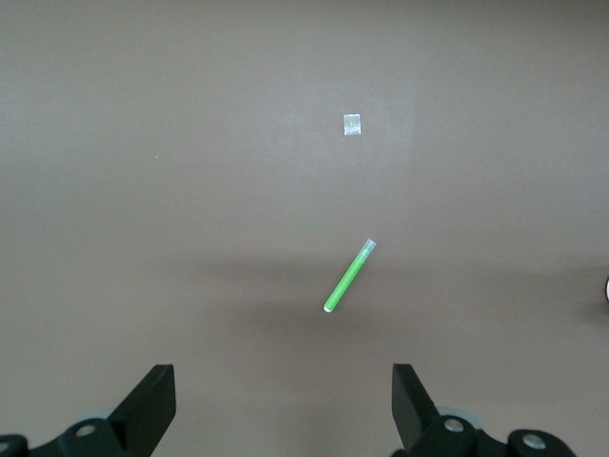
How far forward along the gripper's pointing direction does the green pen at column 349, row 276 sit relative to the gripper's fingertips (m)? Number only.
0.400
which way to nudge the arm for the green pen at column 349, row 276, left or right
right
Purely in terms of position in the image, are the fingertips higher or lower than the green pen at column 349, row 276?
lower
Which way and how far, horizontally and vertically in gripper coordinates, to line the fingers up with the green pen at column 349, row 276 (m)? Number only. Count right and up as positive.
(0.074, -0.040)
